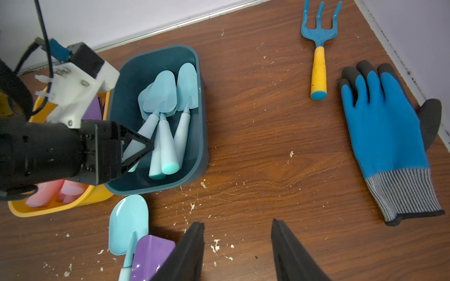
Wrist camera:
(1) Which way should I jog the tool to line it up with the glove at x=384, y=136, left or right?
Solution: right
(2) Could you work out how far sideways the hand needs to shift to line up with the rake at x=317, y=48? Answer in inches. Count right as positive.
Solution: +6.6
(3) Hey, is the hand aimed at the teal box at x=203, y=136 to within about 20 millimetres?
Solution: No.
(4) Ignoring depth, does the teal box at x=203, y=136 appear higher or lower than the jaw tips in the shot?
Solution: Higher.
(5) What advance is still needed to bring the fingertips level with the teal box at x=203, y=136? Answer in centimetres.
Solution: 15.3
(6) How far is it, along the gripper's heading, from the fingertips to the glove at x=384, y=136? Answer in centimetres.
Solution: 16.4
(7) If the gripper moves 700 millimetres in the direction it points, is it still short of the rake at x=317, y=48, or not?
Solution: No.
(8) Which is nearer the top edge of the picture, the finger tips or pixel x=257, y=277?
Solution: The finger tips.
